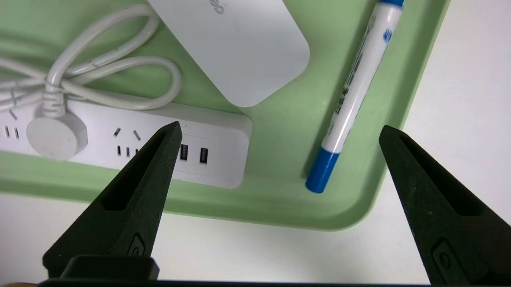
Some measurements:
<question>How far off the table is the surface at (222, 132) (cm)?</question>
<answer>3.3 cm</answer>
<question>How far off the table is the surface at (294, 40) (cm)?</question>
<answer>2.5 cm</answer>
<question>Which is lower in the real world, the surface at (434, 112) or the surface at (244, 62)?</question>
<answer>the surface at (434, 112)</answer>
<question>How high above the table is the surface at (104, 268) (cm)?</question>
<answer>15.6 cm</answer>
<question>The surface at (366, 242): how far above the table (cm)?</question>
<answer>0.0 cm</answer>
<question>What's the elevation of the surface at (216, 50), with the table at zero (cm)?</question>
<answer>2.9 cm</answer>
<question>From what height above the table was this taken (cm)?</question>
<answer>19.3 cm</answer>
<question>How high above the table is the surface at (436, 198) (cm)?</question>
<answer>12.8 cm</answer>
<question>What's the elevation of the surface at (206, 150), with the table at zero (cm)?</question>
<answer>3.4 cm</answer>
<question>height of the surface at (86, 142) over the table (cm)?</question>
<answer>3.6 cm</answer>
